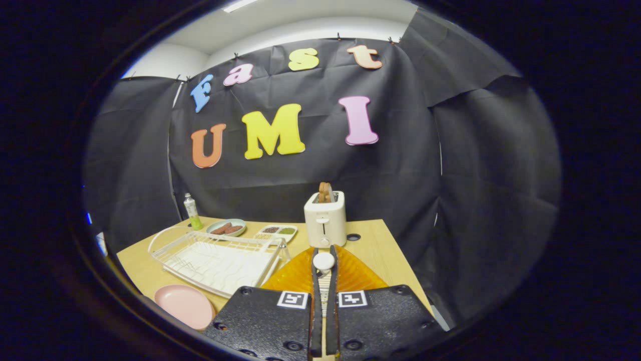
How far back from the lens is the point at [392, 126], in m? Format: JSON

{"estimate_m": 0.718}

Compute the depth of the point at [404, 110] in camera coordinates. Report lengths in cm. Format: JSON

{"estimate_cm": 68.3}

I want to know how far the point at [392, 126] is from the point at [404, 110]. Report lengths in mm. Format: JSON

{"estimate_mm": 134}

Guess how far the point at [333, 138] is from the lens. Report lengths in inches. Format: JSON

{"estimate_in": 29.6}

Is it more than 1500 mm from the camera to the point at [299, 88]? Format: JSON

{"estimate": false}

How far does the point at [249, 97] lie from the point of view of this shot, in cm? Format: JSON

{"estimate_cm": 72.6}

